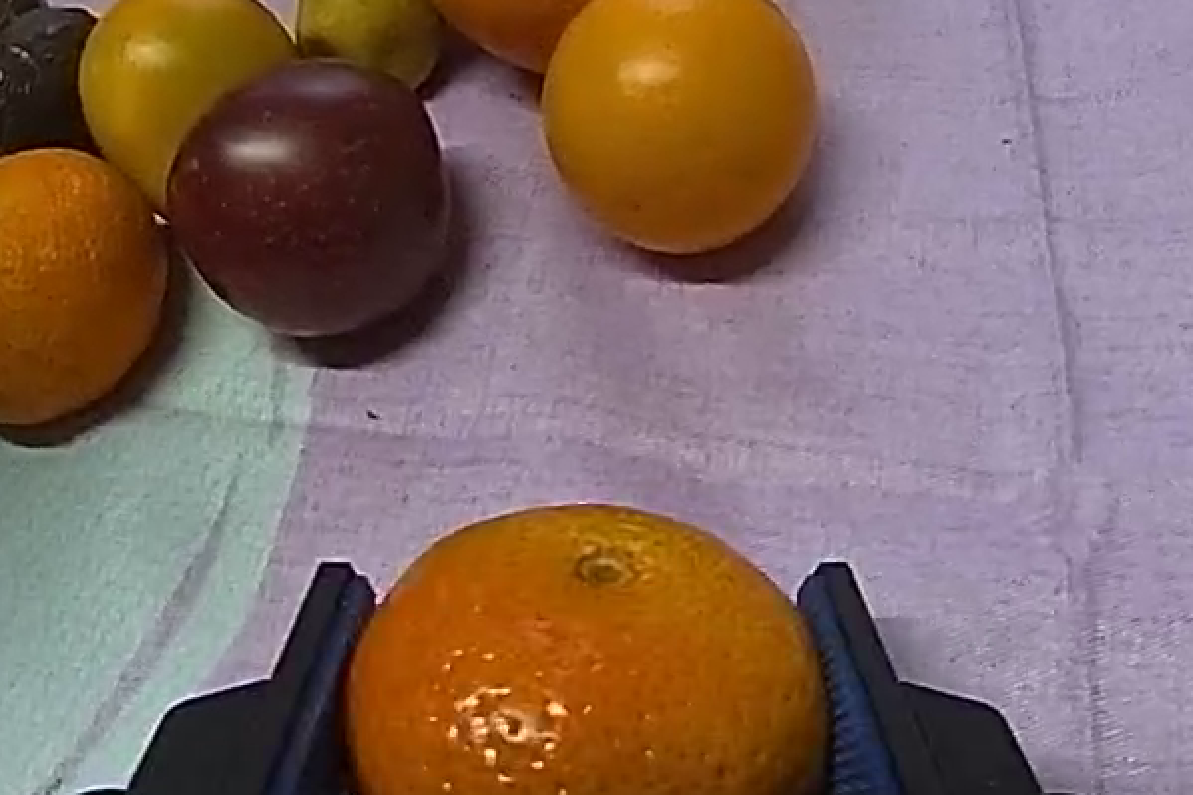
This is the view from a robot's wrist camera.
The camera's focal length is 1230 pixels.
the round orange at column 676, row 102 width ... 4cm
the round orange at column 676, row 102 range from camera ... 15cm
